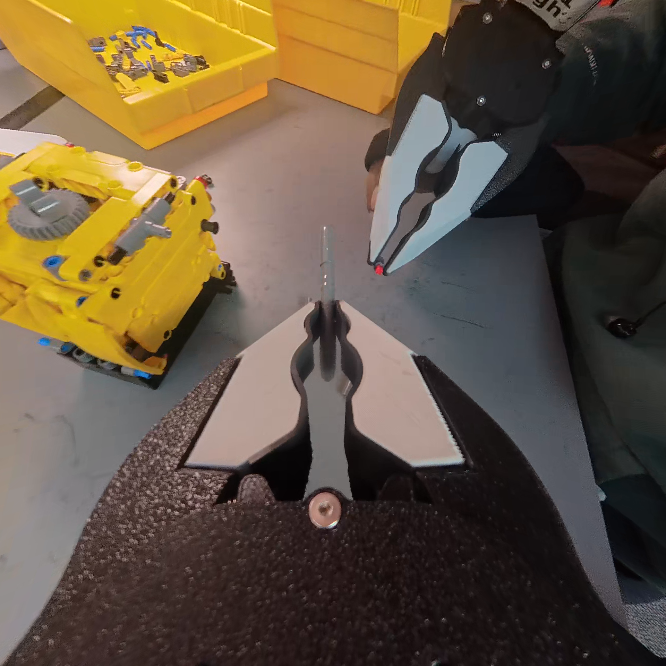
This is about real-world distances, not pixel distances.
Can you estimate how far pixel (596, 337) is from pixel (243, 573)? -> I'd say 264 millimetres.
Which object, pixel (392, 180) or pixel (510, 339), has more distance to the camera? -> The farther one is pixel (510, 339).
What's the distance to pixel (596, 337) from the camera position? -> The camera is 205 millimetres from pixel (596, 337).
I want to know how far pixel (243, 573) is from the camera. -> Maybe 44 millimetres.
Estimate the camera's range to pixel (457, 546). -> 47 millimetres or so.
